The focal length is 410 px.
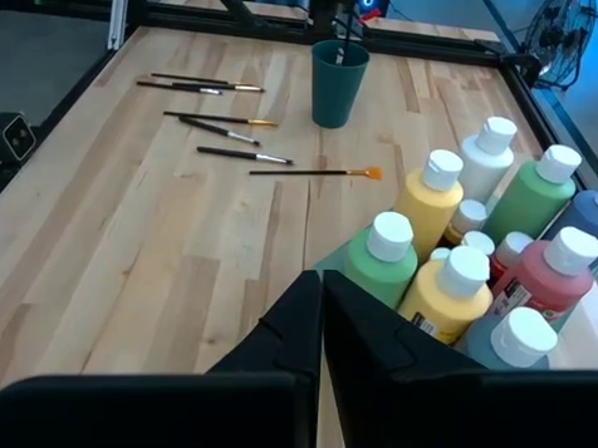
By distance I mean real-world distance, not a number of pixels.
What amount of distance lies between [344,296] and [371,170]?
19.29 inches

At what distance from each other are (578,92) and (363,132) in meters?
2.732

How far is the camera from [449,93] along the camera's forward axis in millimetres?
726

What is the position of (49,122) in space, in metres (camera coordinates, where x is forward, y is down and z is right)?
(0.561, -0.143, -0.351)

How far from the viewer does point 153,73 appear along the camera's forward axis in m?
0.675

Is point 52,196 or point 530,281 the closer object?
point 530,281

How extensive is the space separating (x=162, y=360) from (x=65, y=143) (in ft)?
1.141

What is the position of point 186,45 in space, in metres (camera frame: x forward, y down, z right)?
(0.751, -0.333, -0.210)

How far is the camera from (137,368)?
0.351 m

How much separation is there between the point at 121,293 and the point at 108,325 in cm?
3.5

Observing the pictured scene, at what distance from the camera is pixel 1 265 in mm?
404

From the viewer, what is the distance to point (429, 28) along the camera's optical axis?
0.891 meters

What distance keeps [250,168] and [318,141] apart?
11.7cm

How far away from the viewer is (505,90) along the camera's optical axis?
2.485ft

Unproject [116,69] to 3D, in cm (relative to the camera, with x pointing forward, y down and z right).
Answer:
(67.2, -25.9, -30.7)

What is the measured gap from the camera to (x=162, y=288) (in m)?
0.407

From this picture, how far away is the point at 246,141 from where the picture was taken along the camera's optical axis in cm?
57.7

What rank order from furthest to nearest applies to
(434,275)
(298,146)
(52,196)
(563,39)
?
(563,39), (298,146), (52,196), (434,275)

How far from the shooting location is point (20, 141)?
1.602ft

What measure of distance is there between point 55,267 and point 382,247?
33.5 cm

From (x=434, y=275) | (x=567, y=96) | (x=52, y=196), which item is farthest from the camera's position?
(x=567, y=96)

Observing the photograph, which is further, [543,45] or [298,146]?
[543,45]

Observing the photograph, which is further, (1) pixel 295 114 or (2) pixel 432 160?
(1) pixel 295 114
